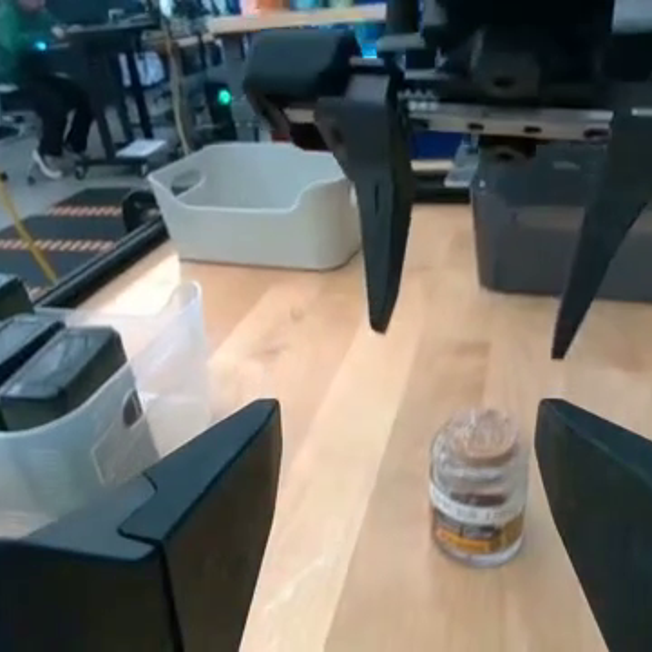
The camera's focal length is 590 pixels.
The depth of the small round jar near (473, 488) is 23 centimetres.
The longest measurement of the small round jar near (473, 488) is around 7 centimetres.
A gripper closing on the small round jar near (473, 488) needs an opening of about 4 centimetres.
